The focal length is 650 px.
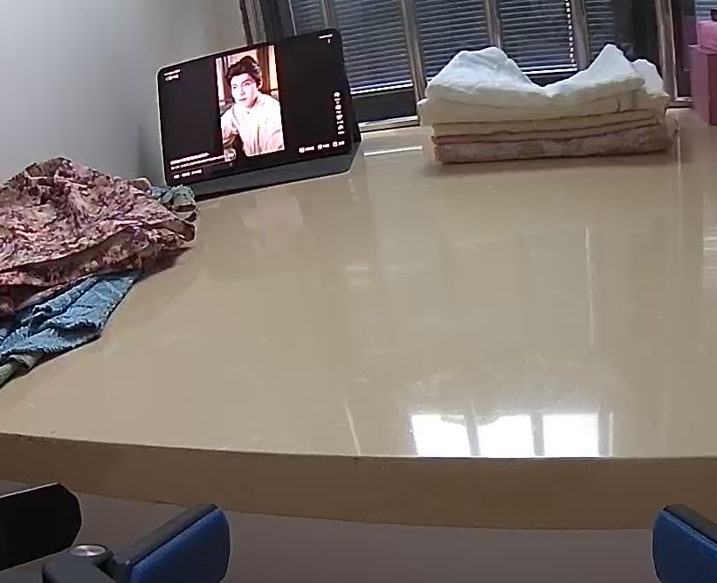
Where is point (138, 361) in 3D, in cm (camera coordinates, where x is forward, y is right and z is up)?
(43.1, -15.1, -4.5)

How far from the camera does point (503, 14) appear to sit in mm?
971

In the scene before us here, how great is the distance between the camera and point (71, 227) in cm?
64.1

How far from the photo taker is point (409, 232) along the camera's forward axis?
0.56 metres

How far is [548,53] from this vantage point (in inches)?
38.54

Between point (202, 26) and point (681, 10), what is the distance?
0.82 metres

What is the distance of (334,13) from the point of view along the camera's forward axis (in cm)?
101.2

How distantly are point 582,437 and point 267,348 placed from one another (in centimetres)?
21.3

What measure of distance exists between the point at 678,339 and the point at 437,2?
2.690ft

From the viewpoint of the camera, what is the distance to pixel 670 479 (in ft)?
0.79

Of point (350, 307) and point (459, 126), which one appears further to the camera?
point (459, 126)

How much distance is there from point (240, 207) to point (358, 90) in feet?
1.50

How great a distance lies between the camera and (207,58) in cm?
94.2

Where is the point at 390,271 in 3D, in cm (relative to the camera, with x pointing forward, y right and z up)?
(48.5, 2.4, 1.5)

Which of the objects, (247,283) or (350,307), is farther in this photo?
(247,283)

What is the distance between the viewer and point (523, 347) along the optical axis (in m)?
0.35

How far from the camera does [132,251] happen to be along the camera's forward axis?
58.9 cm

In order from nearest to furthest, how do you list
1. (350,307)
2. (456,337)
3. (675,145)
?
(456,337)
(350,307)
(675,145)

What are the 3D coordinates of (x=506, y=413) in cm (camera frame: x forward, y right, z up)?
(29.6, 6.8, -5.6)

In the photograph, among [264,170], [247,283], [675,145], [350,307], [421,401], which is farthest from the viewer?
[264,170]

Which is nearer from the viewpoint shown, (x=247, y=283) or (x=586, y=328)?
(x=586, y=328)

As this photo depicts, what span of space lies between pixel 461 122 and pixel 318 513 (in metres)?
0.53

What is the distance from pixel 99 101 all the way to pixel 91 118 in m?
0.03
